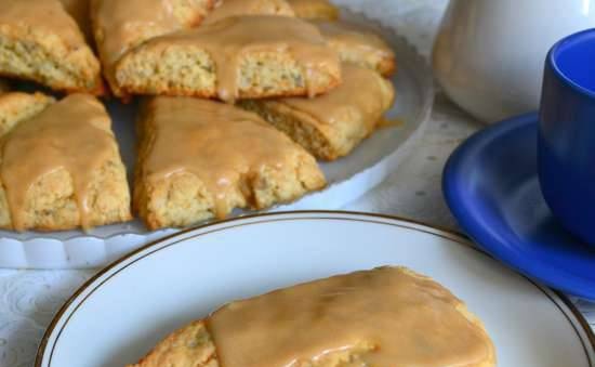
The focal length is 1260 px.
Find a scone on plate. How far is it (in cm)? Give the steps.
Pixel: (234, 61)
Opposite edges: (117, 67), (335, 54)
Span in pixels = √((335 − 117)² + (67 − 54)²) = 218 px
True span ≈ 9.8 cm
Depth = focal length × true span ÷ span in pixels = 1260 × 9.8 ÷ 218 = 56.6 cm
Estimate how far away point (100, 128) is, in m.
0.539
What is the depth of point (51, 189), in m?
0.507
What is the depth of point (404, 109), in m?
0.596
